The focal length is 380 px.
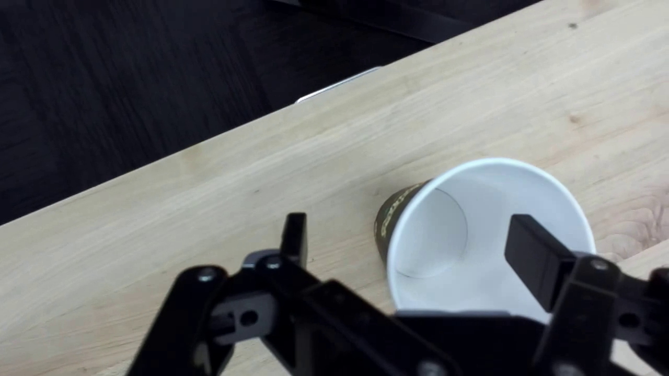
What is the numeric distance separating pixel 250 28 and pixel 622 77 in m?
0.967

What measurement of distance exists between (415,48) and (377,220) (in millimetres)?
940

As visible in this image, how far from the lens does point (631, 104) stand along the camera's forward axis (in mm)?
275

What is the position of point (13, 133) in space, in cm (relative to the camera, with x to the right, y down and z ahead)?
(-84.9, -14.7, 100.8)

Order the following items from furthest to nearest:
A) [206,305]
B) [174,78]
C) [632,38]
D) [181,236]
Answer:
[174,78] → [632,38] → [181,236] → [206,305]

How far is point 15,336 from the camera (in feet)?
0.790

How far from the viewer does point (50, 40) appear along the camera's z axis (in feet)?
3.347

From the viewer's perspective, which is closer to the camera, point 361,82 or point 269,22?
point 361,82

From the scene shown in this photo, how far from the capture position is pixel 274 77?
1.061 metres

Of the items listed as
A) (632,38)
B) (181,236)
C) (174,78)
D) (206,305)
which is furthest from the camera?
(174,78)

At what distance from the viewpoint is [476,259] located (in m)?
0.246

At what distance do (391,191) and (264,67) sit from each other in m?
0.899

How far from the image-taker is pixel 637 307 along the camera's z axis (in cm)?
11.1

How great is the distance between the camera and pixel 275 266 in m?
0.113

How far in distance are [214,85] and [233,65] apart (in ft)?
0.253

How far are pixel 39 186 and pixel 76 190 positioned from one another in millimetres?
91

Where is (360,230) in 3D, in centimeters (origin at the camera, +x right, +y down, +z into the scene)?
(1.6, 2.7, 26.0)

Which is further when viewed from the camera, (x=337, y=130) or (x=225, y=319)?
(x=337, y=130)

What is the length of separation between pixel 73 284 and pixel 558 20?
1.214ft

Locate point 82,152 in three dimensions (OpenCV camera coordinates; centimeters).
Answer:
(-67.7, -9.9, 102.4)

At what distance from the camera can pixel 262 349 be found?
0.256 m

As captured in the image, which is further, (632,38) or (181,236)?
(632,38)

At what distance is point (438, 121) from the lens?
263mm
